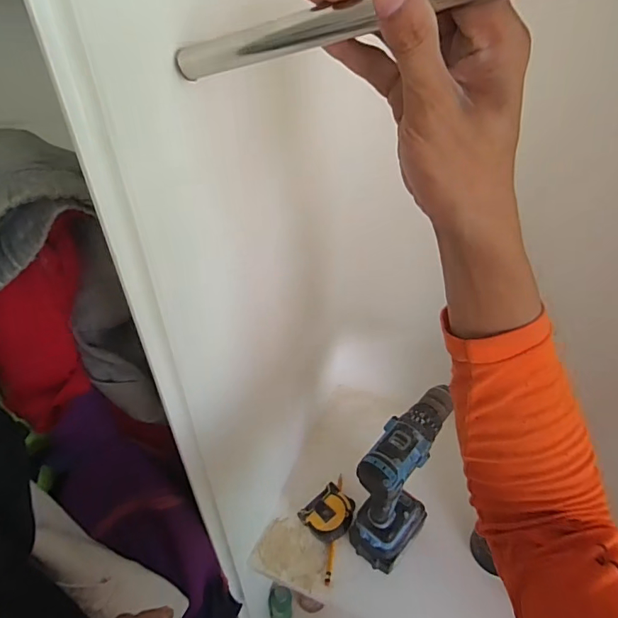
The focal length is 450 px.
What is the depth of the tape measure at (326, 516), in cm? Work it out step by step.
Opposite edges: (348, 496), (312, 532)
Real span ≈ 8.3 cm
Span in pixels = √((348 − 312)² + (532 − 496)²) = 51 px
Distance from the camera = focal length × real span / span in pixels = 450 × 8.3 / 51 = 73.2 cm
